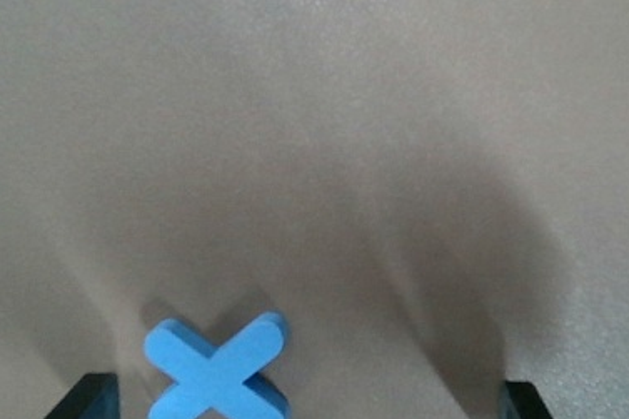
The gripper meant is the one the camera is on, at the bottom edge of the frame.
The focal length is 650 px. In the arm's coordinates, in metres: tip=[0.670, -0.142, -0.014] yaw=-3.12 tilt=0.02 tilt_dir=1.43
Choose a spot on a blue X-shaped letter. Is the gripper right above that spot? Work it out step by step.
Blue X-shaped letter: at (221, 379)
Spot straight below the gripper: (310, 410)
Error right in the image ≈ -0.019 m
Error up in the image ≈ 0.016 m
Image right, in the arm's axes = (cos(yaw), sin(yaw)) = (cos(-3.12), sin(-3.12)) = (-1.000, -0.022)
Image up, in the arm's axes = (-sin(yaw), cos(yaw)) = (0.022, -1.000)
Move = error right × image right + error up × image up = -0.019 × (-1.000, -0.022) + 0.016 × (0.022, -1.000) = (0.019, -0.016) m
Target = tip + move = (0.670, -0.142) + (0.019, -0.016) = (0.689, -0.158) m
Length of the move = √(0.019² + (-0.016)²) = 0.025 m
Lined up (within 0.02 m)? 0.025 ≥ 0.02, so no
